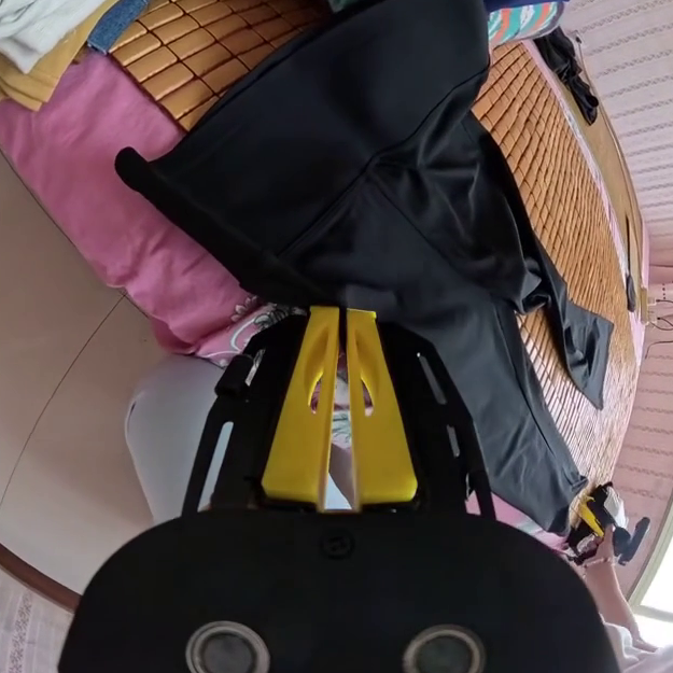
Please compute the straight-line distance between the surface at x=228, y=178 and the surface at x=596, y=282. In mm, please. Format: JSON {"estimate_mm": 932}
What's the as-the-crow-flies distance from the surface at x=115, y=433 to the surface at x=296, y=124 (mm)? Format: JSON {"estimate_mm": 797}
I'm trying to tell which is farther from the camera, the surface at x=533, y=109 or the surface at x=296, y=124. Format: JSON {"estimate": "surface at x=533, y=109"}
